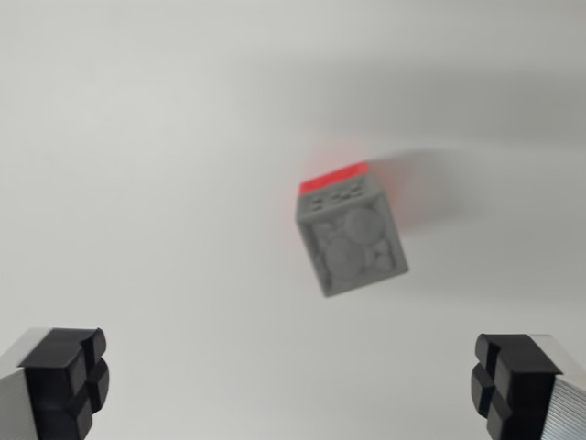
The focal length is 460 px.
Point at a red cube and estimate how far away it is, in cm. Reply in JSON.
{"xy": [335, 177], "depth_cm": 35.1}
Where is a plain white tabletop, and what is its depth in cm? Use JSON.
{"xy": [146, 183], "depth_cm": 37.8}
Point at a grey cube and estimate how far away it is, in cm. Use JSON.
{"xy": [352, 240], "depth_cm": 27.5}
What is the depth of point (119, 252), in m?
0.40
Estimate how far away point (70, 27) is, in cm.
34.5
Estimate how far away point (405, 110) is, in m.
0.35
